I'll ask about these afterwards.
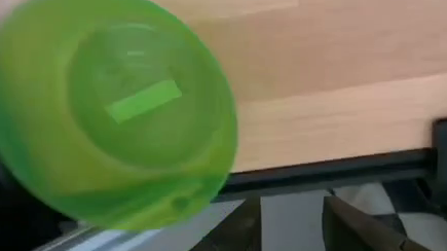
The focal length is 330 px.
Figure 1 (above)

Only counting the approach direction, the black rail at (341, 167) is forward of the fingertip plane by 10.0 centimeters.
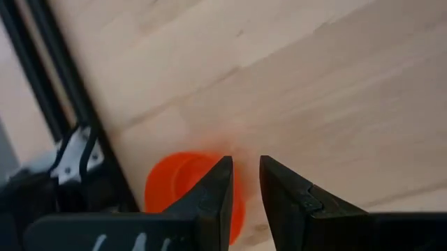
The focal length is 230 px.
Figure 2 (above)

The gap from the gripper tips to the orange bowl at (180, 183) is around 18.3 centimeters.
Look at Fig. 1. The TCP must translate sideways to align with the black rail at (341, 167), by 4.0 centimeters to the right.
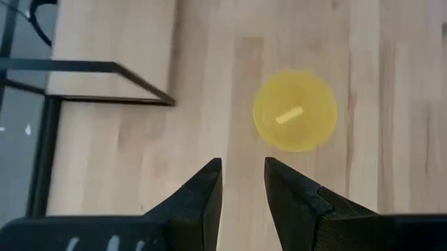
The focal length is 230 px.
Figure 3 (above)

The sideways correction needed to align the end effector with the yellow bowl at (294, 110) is 10.1 centimeters to the right.
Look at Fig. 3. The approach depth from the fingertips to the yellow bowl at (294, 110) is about 25.4 centimeters.
